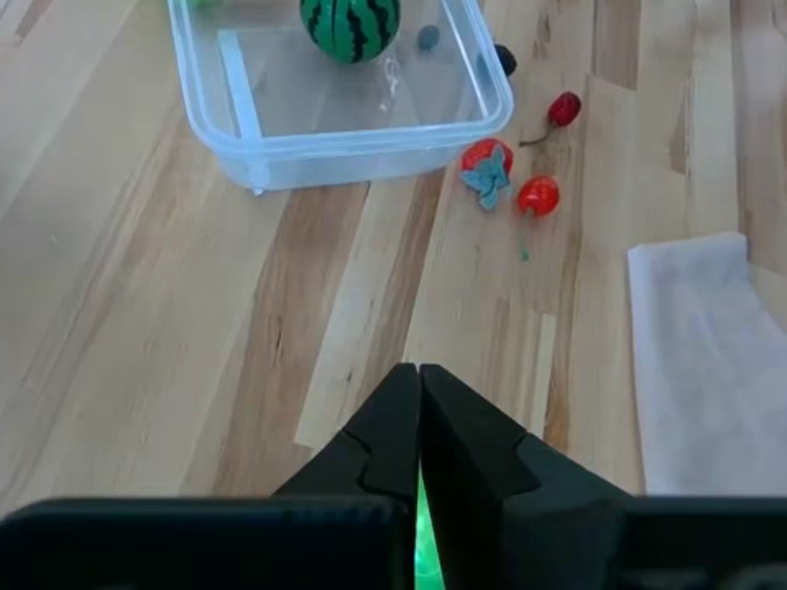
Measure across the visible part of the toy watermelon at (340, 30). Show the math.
True size ≈ 5.4 cm
Edges: (308, 30), (396, 30)
Apparent size = 396 - 308 = 88 px
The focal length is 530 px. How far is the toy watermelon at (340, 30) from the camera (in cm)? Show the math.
Depth = focal length · true size / apparent size = 530 · 5.4 / 88 = 32.5 cm
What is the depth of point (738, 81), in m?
0.440
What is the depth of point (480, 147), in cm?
33.6
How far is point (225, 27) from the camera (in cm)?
34.1
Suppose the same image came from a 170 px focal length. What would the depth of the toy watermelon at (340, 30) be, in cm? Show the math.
Depth = focal length · true size / apparent size = 170 · 5.4 / 88 = 10.4 cm
